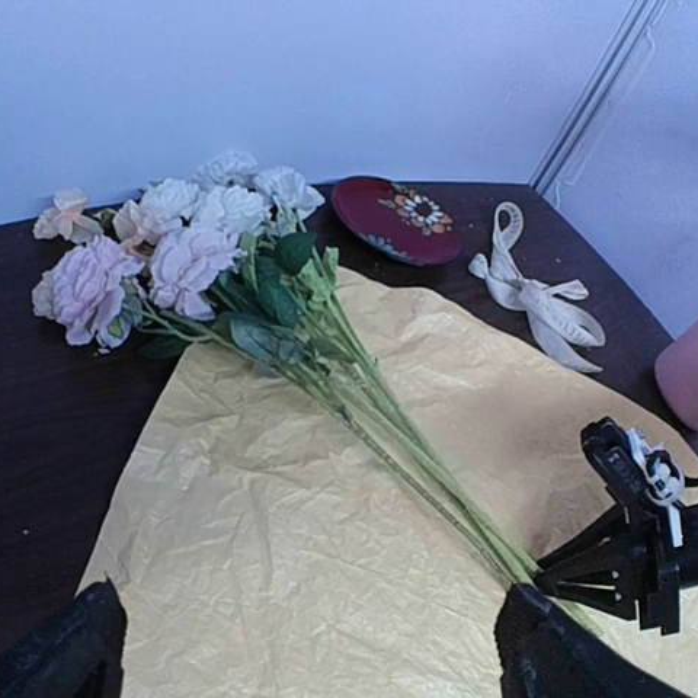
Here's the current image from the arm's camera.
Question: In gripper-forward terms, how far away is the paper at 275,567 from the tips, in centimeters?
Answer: Roughly 13.6 centimeters.

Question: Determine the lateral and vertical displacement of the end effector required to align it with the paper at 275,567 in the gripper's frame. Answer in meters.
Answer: It's 0.021 meters left and 0.136 meters down in the gripper's frame.

